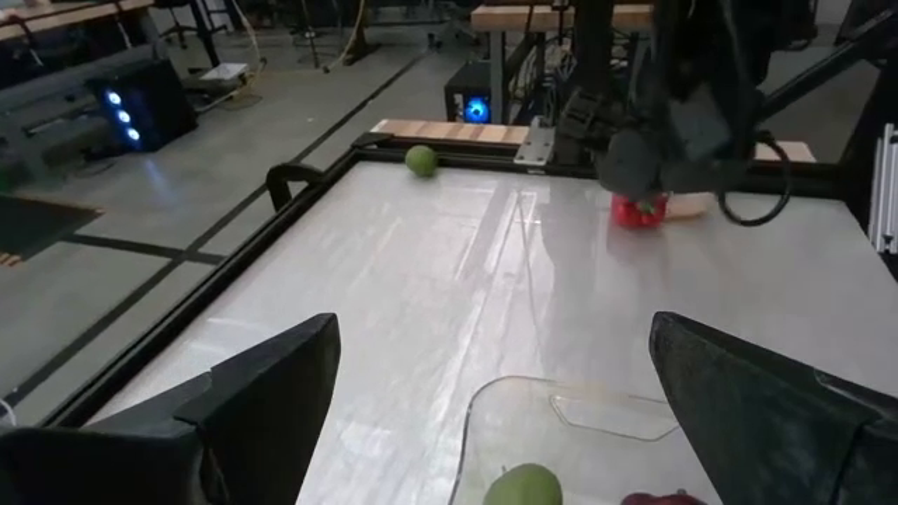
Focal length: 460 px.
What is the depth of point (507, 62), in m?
2.099
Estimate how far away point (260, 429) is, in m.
0.071
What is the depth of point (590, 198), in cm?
64.4
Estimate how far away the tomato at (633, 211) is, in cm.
58.2
